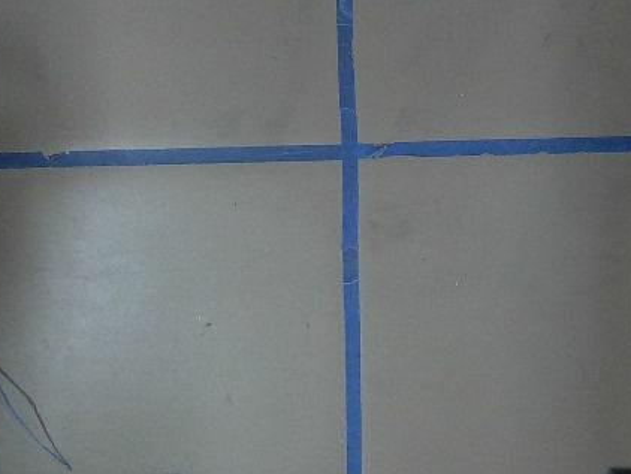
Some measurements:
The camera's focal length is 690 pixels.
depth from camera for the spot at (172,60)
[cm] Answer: Around 43 cm.
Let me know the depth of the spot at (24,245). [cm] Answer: Around 45 cm.
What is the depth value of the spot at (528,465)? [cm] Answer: Estimated at 48 cm.
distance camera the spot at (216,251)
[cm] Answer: Maybe 45 cm.
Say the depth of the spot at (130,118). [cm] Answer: Close to 44 cm.
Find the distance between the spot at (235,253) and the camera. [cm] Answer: The depth is 45 cm.
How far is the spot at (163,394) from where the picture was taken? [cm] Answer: It's roughly 47 cm from the lens.
